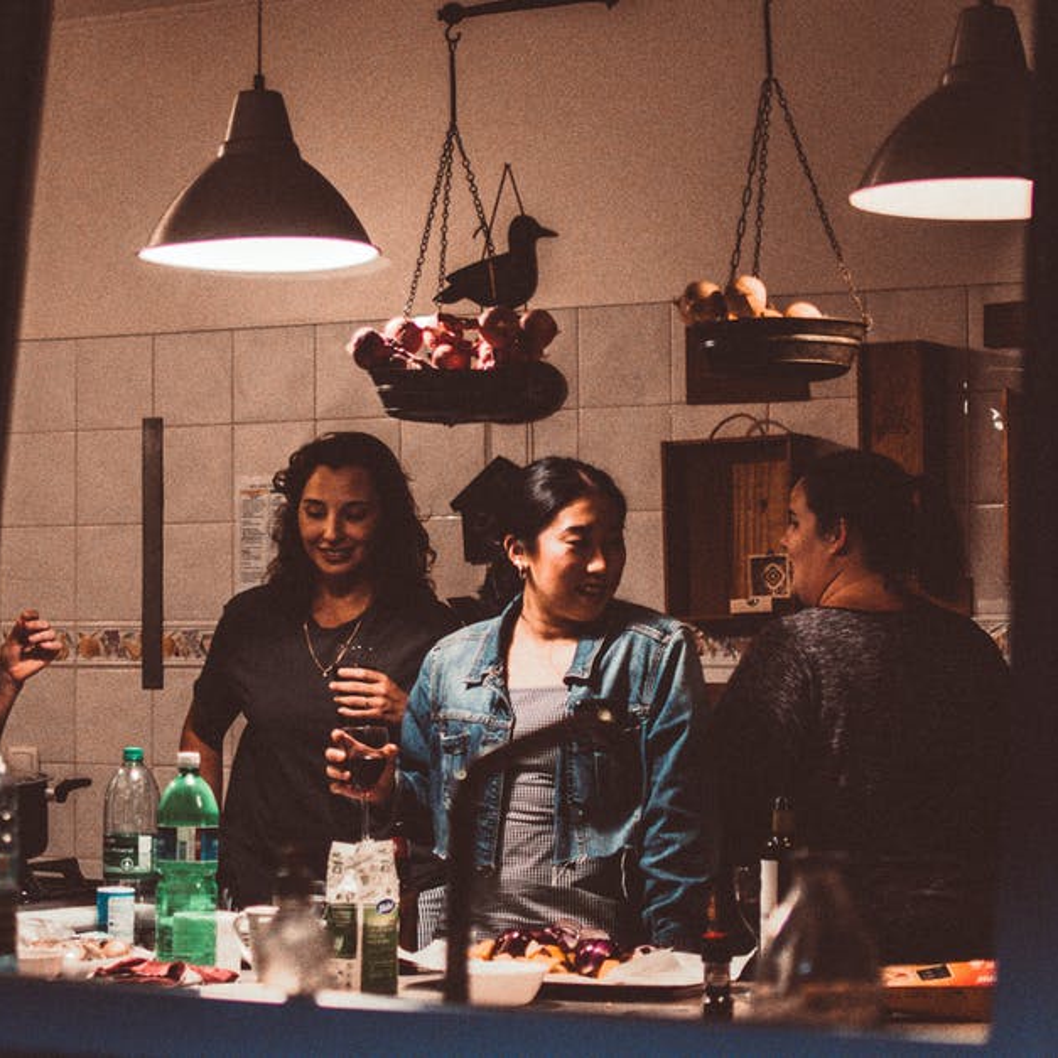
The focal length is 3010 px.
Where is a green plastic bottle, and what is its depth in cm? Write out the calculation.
Pixel: (188, 868)
Endpoints: (188, 751), (188, 960)
Apparent size = 960 - 751 = 209 px
Physical size ≈ 32.8 cm
Distance from the camera = focal length × physical size / apparent size = 3010 × 32.8 / 209 = 472.4 cm
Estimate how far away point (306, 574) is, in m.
5.909
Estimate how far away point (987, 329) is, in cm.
622.8
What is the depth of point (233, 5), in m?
6.921
